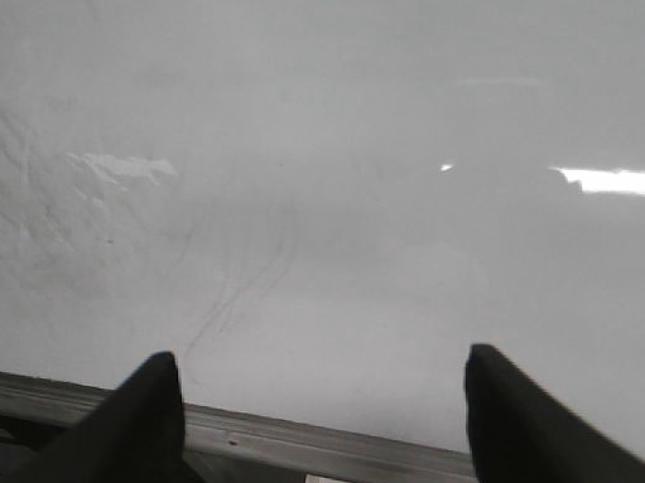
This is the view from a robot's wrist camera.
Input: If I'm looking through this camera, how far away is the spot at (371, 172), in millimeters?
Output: It's 231 mm away.
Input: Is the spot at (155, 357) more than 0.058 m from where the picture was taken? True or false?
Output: true
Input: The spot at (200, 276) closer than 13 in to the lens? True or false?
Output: true
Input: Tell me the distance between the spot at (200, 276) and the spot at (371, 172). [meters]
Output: ~0.086 m
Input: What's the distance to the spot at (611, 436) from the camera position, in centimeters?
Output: 22.7 cm from the camera.
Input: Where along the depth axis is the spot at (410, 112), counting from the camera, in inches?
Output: Roughly 8.8 in.
